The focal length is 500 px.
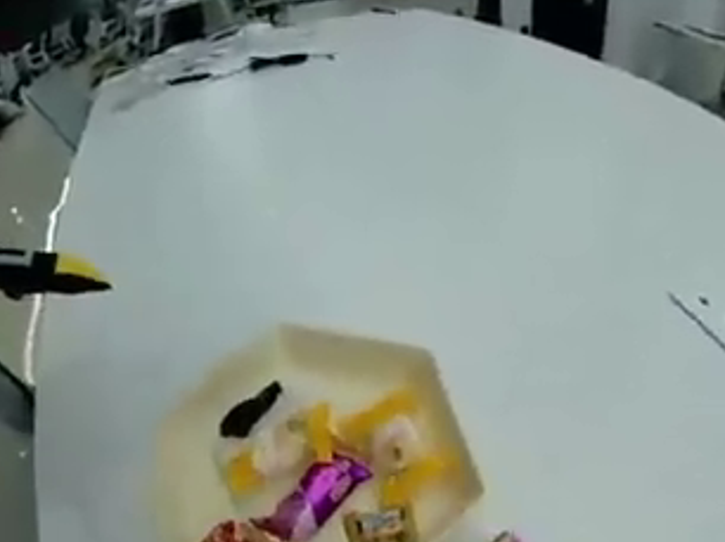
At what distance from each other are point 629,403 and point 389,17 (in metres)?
1.621

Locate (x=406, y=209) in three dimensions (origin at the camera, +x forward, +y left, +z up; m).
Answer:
(0.552, -0.047, 0.069)

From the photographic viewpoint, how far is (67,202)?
71.3 cm

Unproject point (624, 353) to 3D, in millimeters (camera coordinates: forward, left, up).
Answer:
(360, -210, -61)

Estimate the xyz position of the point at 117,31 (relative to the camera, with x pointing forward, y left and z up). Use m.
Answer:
(5.124, 3.021, 3.042)

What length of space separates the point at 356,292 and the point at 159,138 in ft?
2.004

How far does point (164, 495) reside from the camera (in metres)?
0.276

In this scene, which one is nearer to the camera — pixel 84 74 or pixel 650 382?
pixel 650 382

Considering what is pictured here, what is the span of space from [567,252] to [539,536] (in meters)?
0.297

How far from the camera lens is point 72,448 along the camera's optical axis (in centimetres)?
34.2

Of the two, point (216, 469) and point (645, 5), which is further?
point (645, 5)

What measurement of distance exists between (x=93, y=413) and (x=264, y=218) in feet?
0.938

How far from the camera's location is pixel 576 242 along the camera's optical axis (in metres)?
0.483

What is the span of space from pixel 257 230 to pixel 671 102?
0.872 m

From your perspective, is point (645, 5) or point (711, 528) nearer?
point (711, 528)

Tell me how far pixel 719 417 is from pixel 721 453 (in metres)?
0.034

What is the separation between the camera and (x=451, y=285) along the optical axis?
0.444 m

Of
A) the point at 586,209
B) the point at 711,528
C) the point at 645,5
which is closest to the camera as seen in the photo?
the point at 711,528

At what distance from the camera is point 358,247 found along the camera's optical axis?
0.502m

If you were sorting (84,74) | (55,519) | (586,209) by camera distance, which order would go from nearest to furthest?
(55,519)
(586,209)
(84,74)

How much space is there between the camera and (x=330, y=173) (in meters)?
0.636

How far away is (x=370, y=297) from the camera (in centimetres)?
44.0

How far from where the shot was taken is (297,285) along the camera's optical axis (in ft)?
1.524
